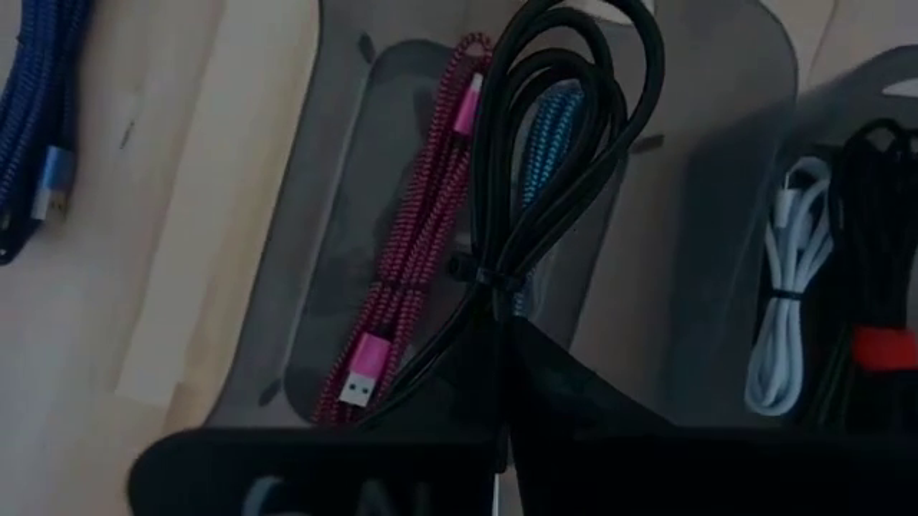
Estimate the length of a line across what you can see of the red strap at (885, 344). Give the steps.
Actual size ≈ 1.8 cm
Edges: (885, 328), (885, 370)
Apparent size = 370 - 328 = 42 px
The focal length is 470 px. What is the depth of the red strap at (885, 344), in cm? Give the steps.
Depth = focal length * actual size / apparent size = 470 * 1.8 / 42 = 20.1 cm
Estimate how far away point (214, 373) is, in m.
0.201
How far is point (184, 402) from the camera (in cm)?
20.1
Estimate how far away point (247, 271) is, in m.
0.200
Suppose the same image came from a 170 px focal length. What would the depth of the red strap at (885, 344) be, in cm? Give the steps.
Depth = focal length * actual size / apparent size = 170 * 1.8 / 42 = 7.3 cm
